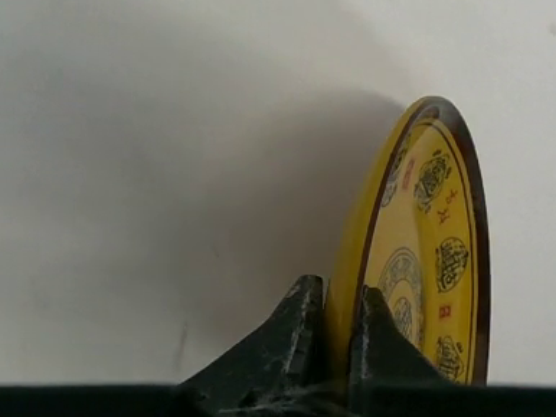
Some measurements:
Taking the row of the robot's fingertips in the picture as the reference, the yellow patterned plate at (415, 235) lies above it.
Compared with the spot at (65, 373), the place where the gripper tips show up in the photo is higher.
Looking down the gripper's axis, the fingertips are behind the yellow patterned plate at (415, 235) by 1.9 in.
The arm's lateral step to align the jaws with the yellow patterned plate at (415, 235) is 1.0 in to the right.
